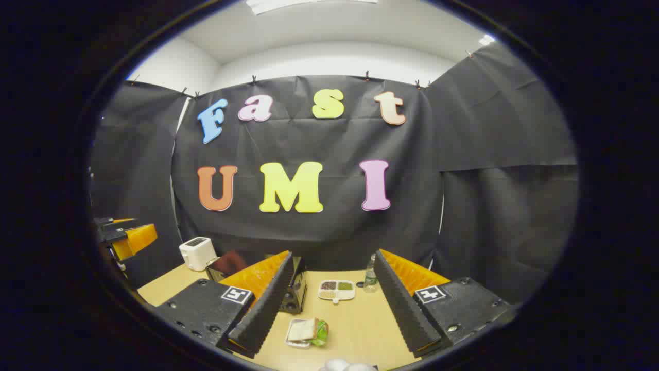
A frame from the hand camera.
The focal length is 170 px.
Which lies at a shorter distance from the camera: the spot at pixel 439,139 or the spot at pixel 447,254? The closer one is the spot at pixel 447,254.
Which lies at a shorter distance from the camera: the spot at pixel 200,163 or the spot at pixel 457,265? The closer one is the spot at pixel 457,265.
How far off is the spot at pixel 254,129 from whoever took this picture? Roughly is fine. I'd say 83 centimetres.
